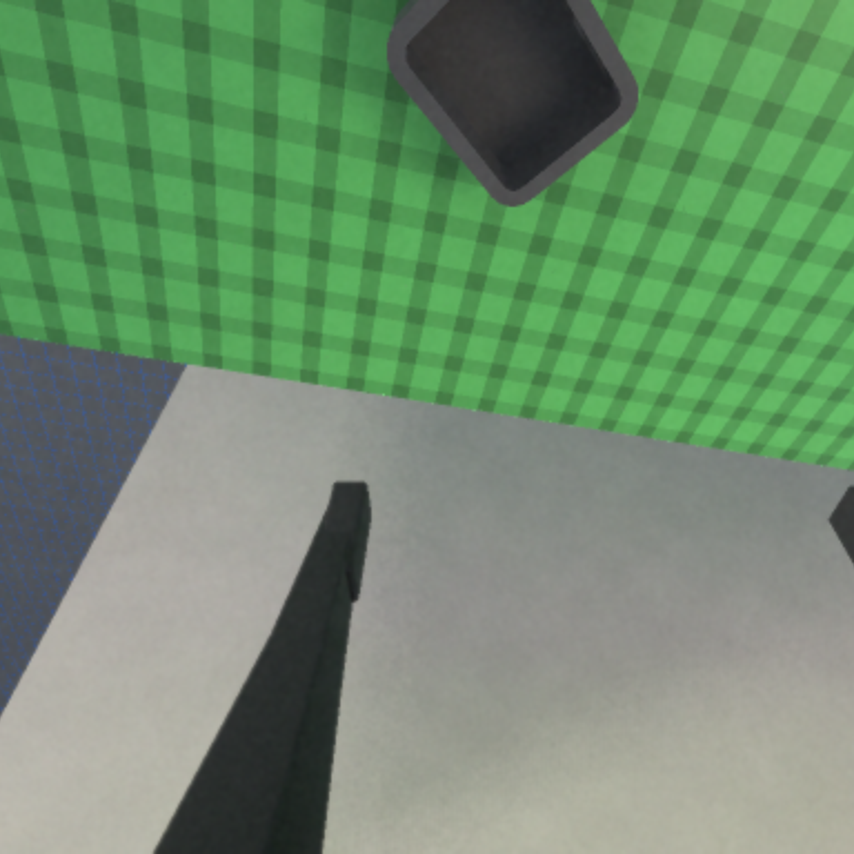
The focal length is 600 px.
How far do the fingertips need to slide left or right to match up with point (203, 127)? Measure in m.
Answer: left: 0.156m
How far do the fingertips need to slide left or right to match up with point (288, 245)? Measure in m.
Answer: left: 0.127m
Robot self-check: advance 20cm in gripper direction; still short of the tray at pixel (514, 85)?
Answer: yep
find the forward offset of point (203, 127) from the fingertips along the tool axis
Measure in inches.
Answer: approx. 10.5in
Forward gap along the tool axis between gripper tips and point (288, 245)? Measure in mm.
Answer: approx. 268mm
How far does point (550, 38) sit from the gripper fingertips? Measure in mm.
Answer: approx. 271mm
